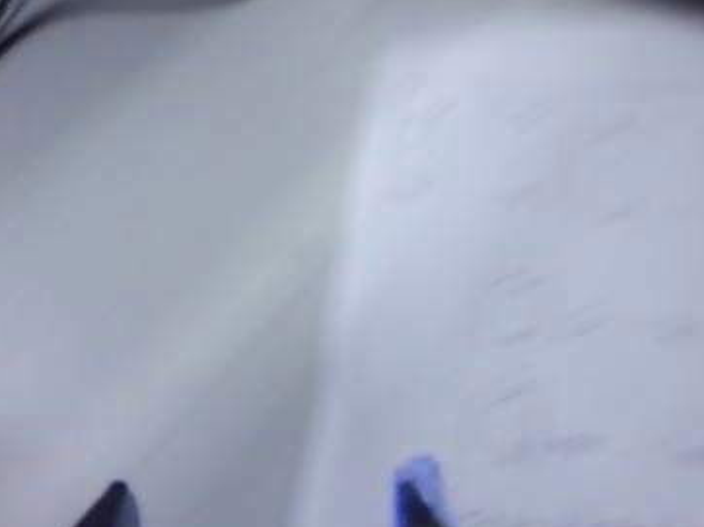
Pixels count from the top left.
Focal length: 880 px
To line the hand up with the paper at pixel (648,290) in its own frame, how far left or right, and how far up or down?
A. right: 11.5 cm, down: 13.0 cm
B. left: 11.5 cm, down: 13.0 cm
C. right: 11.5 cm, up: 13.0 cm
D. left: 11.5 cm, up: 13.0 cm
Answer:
A
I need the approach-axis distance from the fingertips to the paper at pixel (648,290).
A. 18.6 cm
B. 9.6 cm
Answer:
A
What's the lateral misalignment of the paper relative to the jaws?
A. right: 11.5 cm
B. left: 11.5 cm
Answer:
A
